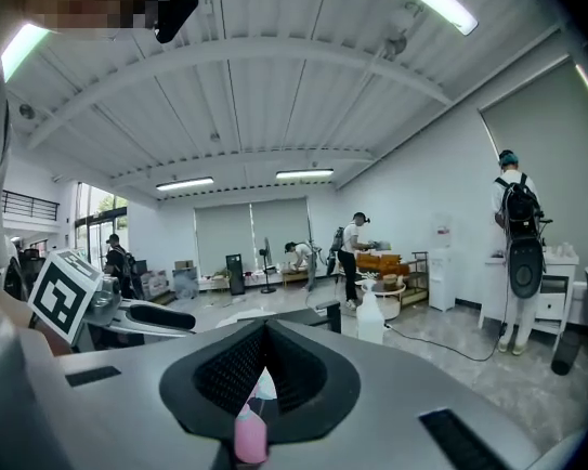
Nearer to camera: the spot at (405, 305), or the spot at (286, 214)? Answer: spot at (405, 305)
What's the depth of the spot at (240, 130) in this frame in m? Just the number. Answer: 2.22
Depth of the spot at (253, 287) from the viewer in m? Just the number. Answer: 4.65
